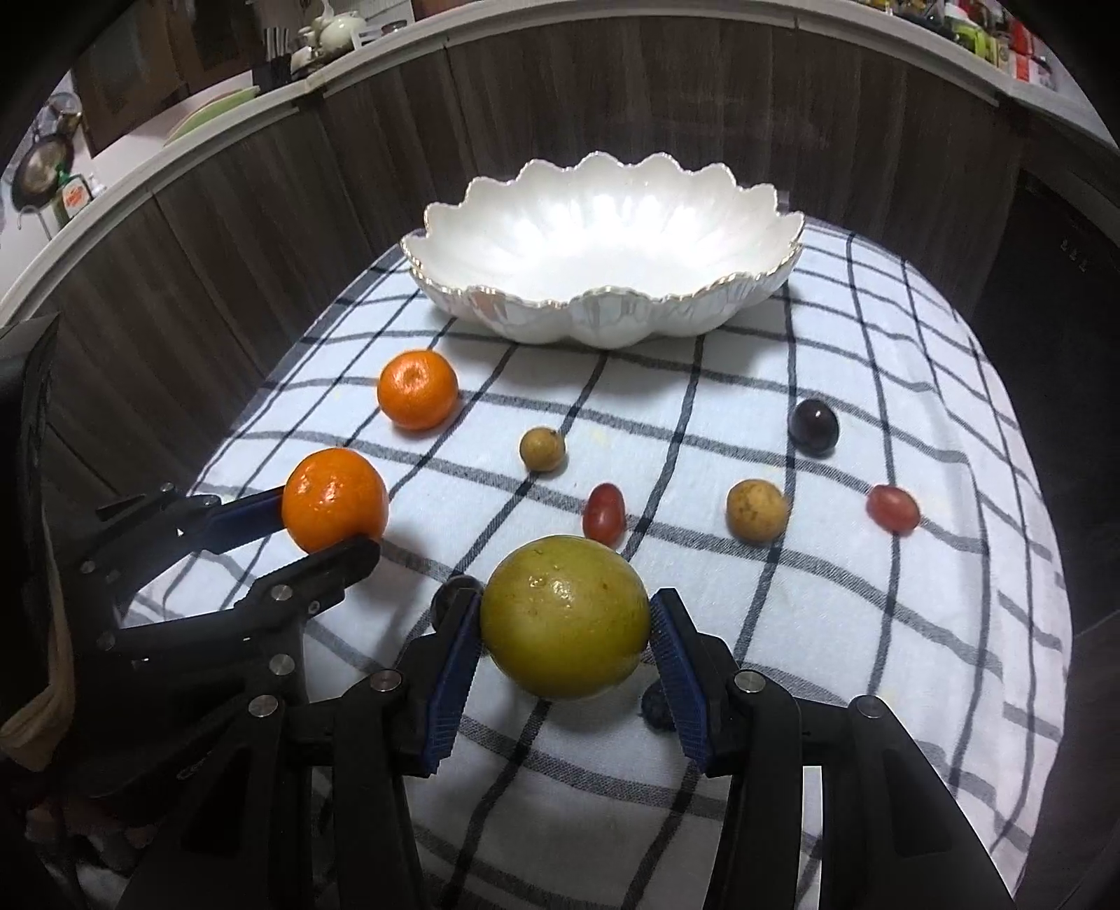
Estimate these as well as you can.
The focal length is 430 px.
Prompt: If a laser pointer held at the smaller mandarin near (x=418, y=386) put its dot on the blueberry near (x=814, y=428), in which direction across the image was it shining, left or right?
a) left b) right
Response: b)

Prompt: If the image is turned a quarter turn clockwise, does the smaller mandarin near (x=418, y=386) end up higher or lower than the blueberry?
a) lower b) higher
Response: b)

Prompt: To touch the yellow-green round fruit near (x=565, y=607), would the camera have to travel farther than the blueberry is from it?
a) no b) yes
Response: a)

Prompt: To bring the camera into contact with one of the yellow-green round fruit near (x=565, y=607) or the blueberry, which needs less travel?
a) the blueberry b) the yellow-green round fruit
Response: b)

